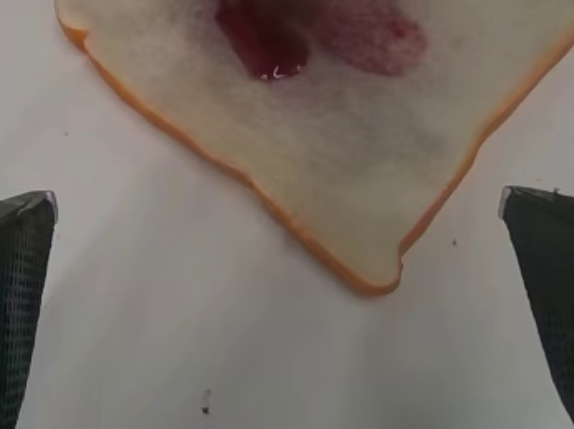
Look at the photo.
1. Estimate the true distance between the spot at pixel <503, 35> and the spot at pixel <19, 14>. (Unit: cm)
13.9 cm
2. What's the distance from my viewpoint to the spot at pixel <521, 14> (cm)?
17.9 cm
3. Please report the distance between the lens and the spot at pixel <19, 14>. (Unit: cm)
18.8 cm
4. Distance of the spot at pixel <311, 9> from the lens (cm)?
17.8 cm
5. Which of the spot at pixel <345, 366> or the spot at pixel <503, 35> is the shorter distance from the camera?
The spot at pixel <345, 366>
6. depth of the spot at pixel <289, 144>
(Unit: cm)
16.1 cm
7. distance from camera to the spot at pixel <97, 80> (cm)?
17.8 cm
8. Kindly provide the distance between the spot at pixel <345, 366> and the spot at pixel <289, 144>. (Unit: cm)
5.3 cm
